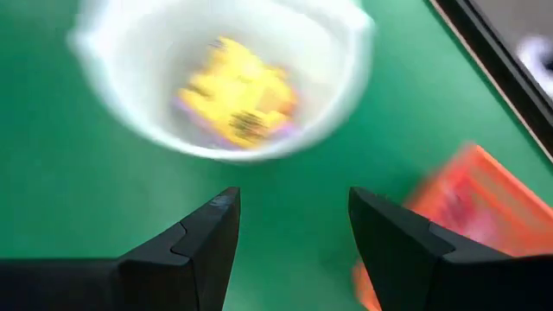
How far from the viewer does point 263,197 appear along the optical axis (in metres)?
0.251

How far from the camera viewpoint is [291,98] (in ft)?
0.831

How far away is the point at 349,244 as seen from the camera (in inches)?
9.90

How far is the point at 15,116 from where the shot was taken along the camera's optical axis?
9.42 inches

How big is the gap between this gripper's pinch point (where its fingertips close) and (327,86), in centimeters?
12.9

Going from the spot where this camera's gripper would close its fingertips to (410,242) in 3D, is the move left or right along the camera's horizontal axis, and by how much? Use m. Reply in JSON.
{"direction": "right", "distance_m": 0.023}

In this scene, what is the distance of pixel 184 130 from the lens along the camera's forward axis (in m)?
0.238

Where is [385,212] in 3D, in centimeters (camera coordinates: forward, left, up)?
(8.2, -3.2, -1.7)

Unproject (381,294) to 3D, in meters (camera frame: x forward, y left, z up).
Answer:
(0.084, -0.032, -0.042)

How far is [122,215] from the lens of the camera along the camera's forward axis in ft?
0.767

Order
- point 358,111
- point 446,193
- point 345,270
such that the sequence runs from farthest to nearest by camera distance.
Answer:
point 358,111 > point 345,270 > point 446,193

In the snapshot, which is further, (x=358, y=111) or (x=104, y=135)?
(x=358, y=111)

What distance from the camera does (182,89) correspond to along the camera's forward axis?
0.781ft

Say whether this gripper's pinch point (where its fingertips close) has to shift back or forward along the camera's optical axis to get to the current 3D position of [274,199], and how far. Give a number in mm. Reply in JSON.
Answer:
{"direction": "forward", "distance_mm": 143}

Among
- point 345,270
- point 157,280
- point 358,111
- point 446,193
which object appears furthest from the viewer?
point 358,111

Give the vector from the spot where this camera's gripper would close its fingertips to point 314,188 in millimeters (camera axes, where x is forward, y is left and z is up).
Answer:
(149, -24, -14)

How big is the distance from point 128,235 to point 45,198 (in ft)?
0.244

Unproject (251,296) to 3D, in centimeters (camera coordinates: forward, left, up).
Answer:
(23.3, 2.1, -12.0)

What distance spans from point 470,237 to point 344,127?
5.72 inches

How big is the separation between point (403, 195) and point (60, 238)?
0.982 feet

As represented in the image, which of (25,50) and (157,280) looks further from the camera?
(25,50)

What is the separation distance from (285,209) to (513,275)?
0.212 m

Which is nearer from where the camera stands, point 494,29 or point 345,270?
point 345,270

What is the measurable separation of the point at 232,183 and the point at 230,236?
0.165 meters

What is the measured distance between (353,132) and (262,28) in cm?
12.7

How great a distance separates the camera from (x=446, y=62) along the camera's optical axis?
305 millimetres

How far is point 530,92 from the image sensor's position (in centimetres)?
29.3
